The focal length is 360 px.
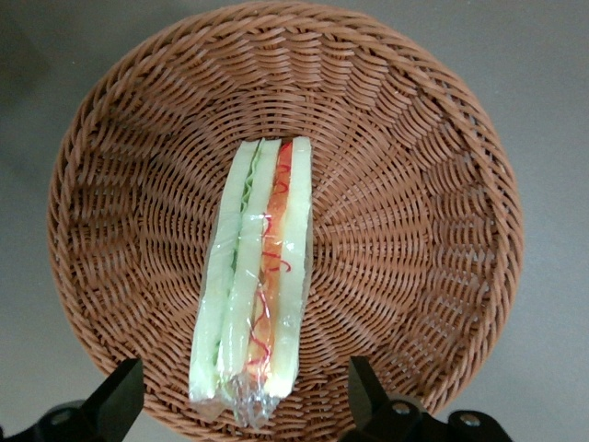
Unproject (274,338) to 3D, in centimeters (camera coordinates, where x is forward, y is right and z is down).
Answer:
(16.2, -1.0, 5.1)

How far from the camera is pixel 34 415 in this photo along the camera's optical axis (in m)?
0.327

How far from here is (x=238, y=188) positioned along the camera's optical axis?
0.202 meters

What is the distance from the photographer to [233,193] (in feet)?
0.657

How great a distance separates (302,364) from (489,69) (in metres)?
0.250

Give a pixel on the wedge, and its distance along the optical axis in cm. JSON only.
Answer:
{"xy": [249, 292], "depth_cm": 16.8}

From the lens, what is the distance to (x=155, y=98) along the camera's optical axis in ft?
0.725

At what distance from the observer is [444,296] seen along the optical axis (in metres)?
0.244

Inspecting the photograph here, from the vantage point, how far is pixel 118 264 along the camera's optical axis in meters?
0.260

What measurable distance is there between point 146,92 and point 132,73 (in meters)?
0.017

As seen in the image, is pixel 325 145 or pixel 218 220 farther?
pixel 325 145

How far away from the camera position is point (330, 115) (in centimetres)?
23.8

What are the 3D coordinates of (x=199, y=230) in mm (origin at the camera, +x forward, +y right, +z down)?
(260, -71, 4)

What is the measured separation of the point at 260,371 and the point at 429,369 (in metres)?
0.136

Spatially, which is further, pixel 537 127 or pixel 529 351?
pixel 529 351

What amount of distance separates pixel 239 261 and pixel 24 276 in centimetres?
23.6

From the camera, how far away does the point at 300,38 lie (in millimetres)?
197
